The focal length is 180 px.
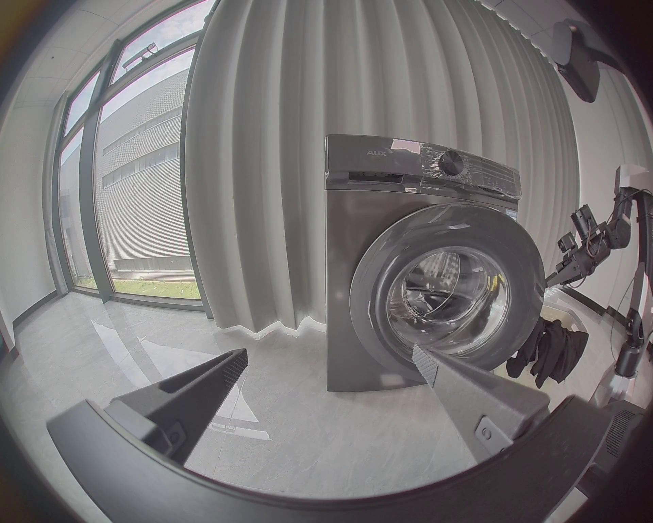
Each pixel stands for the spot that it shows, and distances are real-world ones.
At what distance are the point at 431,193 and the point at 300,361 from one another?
832mm

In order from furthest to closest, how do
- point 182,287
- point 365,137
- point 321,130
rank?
1. point 182,287
2. point 321,130
3. point 365,137

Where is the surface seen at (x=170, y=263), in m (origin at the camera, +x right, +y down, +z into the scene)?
(-1.225, 0.015, 1.112)

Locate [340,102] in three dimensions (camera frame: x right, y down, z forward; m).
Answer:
(0.064, -0.714, 0.631)

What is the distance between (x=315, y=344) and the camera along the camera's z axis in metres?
0.87

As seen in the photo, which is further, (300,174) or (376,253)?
(300,174)

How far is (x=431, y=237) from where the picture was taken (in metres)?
0.37

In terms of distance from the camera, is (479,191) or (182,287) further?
(182,287)

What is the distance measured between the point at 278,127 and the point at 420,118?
677 mm

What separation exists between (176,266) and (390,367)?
1542 mm

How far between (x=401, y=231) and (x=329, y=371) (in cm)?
50.2

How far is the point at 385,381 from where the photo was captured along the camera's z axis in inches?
22.17

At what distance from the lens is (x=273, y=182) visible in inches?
27.99

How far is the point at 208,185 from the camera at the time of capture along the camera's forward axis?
2.333ft

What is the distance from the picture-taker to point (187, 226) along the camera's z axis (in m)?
0.82

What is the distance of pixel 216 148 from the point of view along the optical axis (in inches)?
26.04

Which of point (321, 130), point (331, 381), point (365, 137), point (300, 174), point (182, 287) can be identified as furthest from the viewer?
point (182, 287)

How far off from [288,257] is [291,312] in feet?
1.01

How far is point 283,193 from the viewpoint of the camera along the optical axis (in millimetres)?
715

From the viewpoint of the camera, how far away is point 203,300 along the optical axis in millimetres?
970

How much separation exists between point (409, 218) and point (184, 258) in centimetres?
141.7

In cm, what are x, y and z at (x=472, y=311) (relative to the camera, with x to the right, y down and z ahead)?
(45.9, 15.8, 44.6)

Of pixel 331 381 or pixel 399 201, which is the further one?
pixel 331 381
